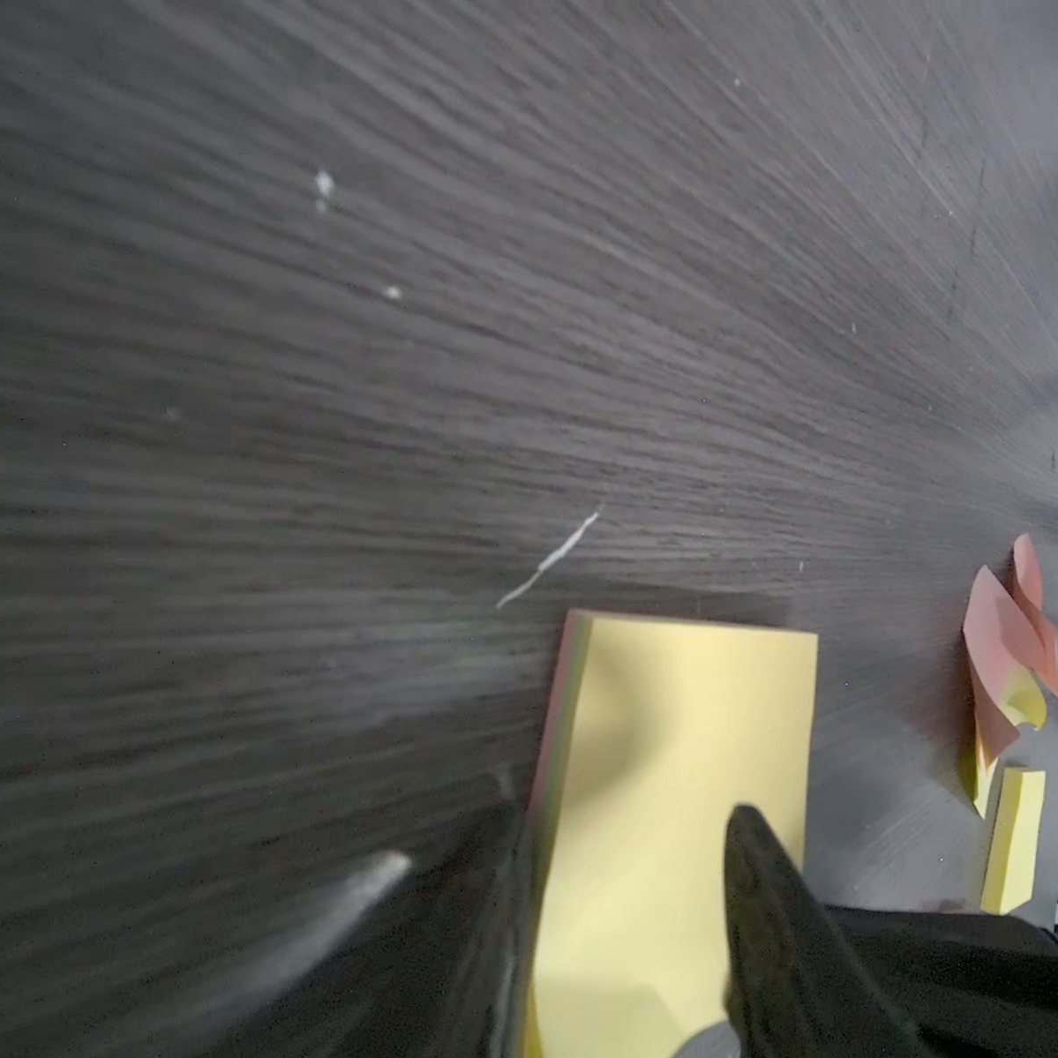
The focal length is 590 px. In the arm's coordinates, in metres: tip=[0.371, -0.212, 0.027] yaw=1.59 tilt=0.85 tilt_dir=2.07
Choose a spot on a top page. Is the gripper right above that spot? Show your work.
Top page: pixel (667, 733)
Where the gripper would land: (606, 839)
Error right in the picture ≈ 0.015 m
Error up in the picture ≈ 0.012 m
Picture right, in the arm's axes = (cos(yaw), sin(yaw)) = (cos(1.59), sin(1.59)) = (-0.019, 1.000)
Picture up, in the arm's axes = (-sin(yaw), cos(yaw)) = (-1.000, -0.019)
Move = error right × picture right + error up × picture up = 0.015 × (-0.019, 1.000) + 0.012 × (-1.000, -0.019) = (-0.012, 0.015) m
New position = tip + move = (0.371, -0.212) + (-0.012, 0.015) = (0.359, -0.197) m
Distance to move = √((-0.012)² + 0.015²) = 0.019 m
Lined up (within 0.02 m)? 0.019 < 0.02, so yes
